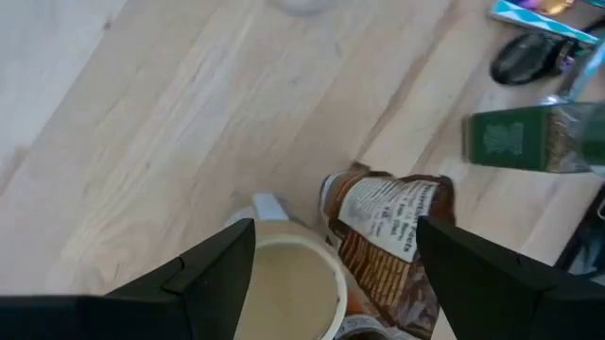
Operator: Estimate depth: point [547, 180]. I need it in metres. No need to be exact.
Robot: 0.28 m
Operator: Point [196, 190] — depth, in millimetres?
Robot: 213 mm
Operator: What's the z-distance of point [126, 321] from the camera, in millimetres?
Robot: 44 mm
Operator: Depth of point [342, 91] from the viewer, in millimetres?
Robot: 227 mm
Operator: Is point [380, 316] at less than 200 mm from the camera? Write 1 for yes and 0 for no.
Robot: 1
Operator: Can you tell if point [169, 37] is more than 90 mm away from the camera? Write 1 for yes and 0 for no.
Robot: 1
